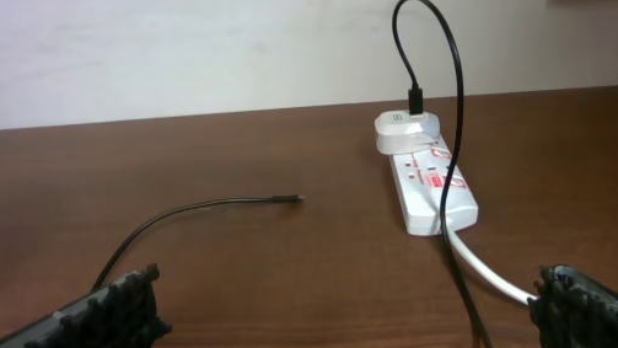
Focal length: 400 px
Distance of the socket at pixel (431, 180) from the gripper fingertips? Around 0.302 meters.
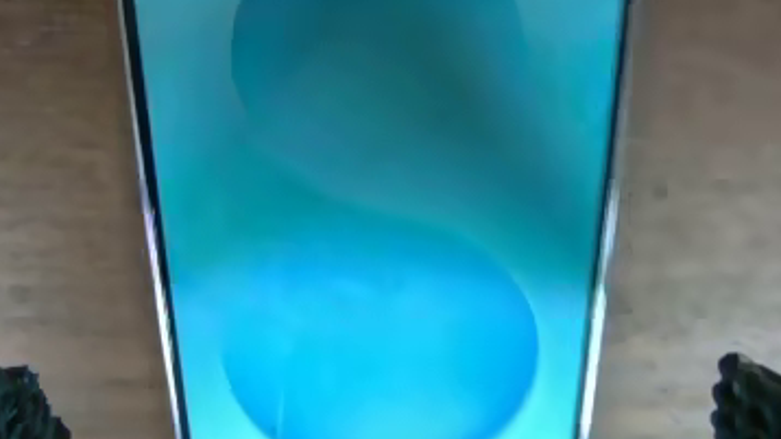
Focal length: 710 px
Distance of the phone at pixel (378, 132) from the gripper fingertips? Around 0.038 meters.
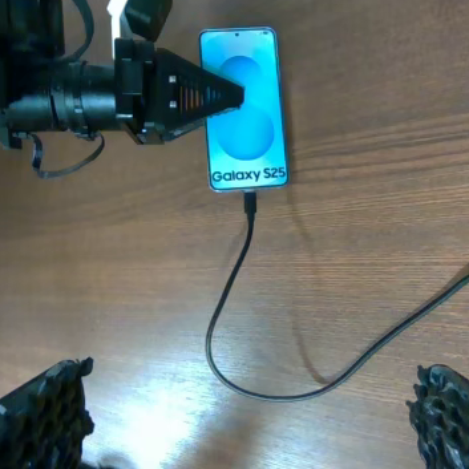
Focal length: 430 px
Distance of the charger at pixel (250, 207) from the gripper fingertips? Around 0.314 meters.
